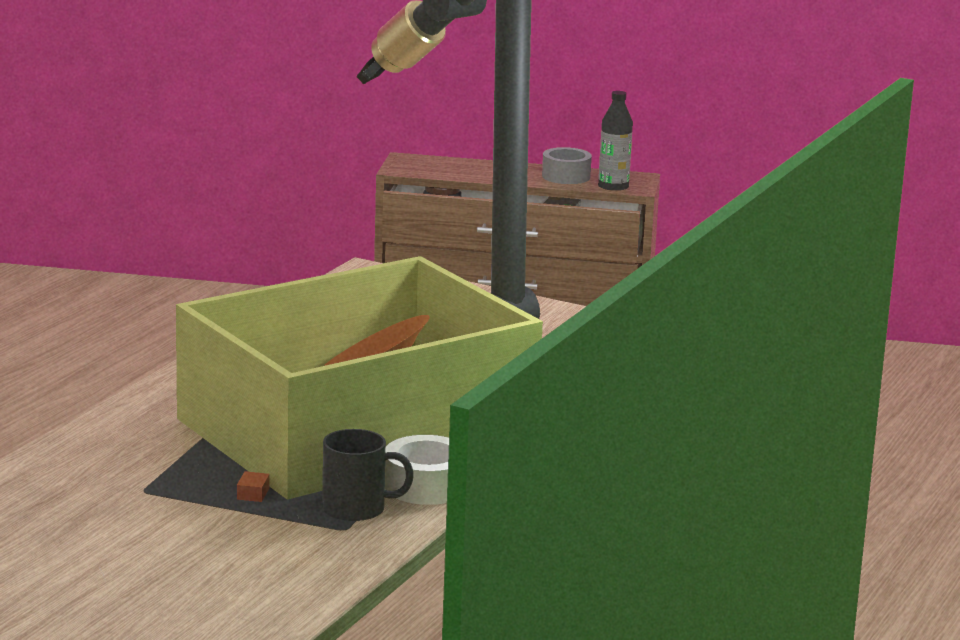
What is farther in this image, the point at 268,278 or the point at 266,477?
the point at 268,278

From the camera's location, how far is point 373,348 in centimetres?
331.8

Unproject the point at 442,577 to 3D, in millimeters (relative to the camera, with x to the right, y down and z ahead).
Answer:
(-73, 502, 4557)

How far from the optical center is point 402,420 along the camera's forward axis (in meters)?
3.083

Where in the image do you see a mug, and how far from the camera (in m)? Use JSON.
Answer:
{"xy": [358, 474], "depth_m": 2.940}

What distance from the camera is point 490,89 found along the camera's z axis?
5759 millimetres

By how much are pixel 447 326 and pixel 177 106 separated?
8.857ft

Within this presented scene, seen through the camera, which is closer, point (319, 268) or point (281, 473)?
point (281, 473)

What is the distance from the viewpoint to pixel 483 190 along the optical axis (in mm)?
4782

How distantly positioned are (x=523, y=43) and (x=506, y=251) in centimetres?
30.4

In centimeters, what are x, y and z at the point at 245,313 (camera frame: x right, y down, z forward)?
(-32.5, -0.9, 323.6)

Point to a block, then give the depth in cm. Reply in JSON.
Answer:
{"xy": [253, 486], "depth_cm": 299.8}

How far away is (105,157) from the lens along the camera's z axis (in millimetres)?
5971

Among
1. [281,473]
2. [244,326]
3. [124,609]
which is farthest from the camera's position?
[244,326]

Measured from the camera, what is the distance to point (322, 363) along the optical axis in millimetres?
3341

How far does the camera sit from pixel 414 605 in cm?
444.5

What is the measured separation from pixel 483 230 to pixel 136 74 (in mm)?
1516

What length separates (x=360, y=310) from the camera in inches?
131.91

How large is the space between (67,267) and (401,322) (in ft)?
9.634
